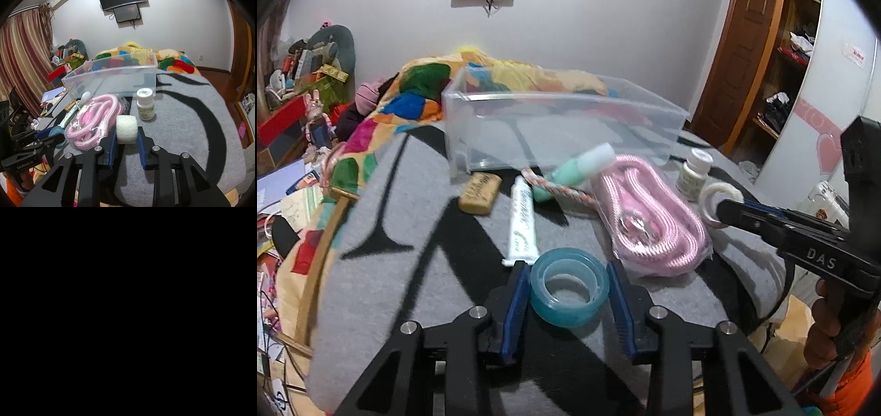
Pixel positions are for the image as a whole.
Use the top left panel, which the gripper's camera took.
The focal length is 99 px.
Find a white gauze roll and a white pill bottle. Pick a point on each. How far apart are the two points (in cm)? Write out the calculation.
White gauze roll: at (127, 129), depth ≈ 11.4 cm
White pill bottle: at (145, 104), depth ≈ 14.6 cm
Offset in the image plane ≈ 4.1 cm
Depth offset = 14.6 - 11.4 = 3.2 cm
Straight-line distance = √(offset in the image plane² + depth offset²) = √(4.1² + 3.2²) = 5.2 cm
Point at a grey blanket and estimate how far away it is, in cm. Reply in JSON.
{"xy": [183, 111], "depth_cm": 15.8}
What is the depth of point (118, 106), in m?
0.178
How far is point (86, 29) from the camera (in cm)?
130.8
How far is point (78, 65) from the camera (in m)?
1.533
